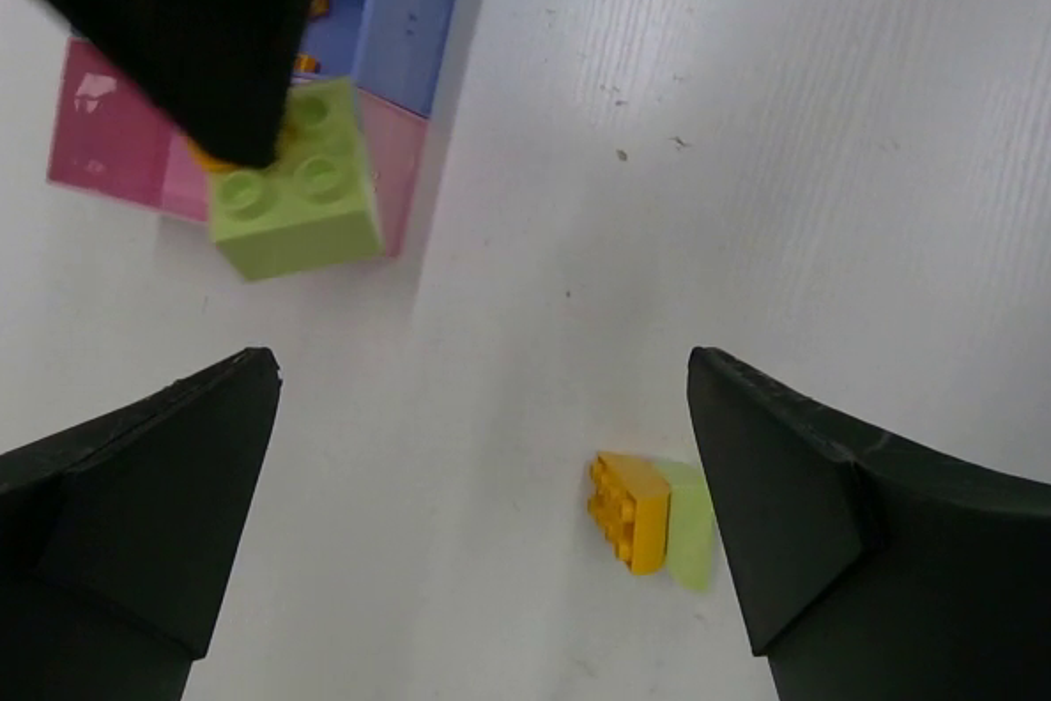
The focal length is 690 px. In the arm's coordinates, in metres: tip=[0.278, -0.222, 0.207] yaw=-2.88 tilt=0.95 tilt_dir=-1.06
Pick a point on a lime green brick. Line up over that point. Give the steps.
Lime green brick: at (299, 215)
Going straight down, the gripper lands at: (625, 326)
Offset right in the picture ≈ -0.029 m
Offset up in the picture ≈ 0.031 m
Picture right, in the arm's axes = (cos(yaw), sin(yaw)) = (cos(-2.88), sin(-2.88)) = (-0.966, -0.259)
Picture up, in the arm's axes = (-sin(yaw), cos(yaw)) = (0.259, -0.966)
Move = offset right * picture right + offset up * picture up = -0.029 * (-0.966, -0.259) + 0.031 * (0.259, -0.966) = (0.036, -0.022) m
Target = tip + move = (0.278, -0.222) + (0.036, -0.022) = (0.314, -0.244) m
Length of the move = sqrt(0.036^2 + (-0.022)^2) = 0.042 m
Lined up before moving (within 0.02 m)? 0.042 >= 0.02, so no
